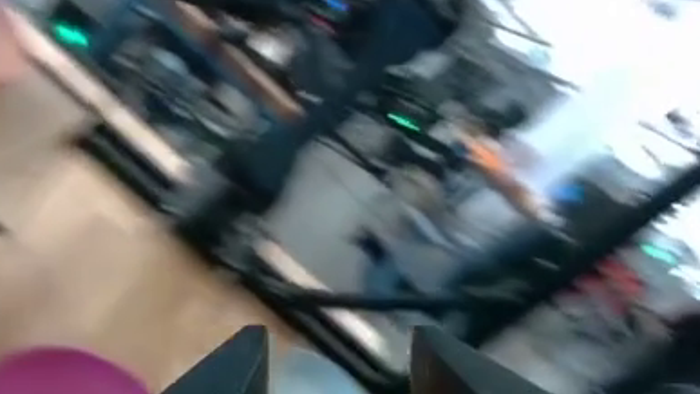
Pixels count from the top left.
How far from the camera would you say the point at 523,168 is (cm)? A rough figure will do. 430 cm.
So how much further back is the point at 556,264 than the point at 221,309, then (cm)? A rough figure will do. 13 cm.
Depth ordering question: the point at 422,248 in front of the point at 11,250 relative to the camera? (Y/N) N.
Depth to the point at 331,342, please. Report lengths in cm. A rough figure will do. 82 cm.
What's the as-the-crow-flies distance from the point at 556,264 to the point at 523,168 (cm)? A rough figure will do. 362 cm.
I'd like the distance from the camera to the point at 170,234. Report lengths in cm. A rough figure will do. 72 cm.
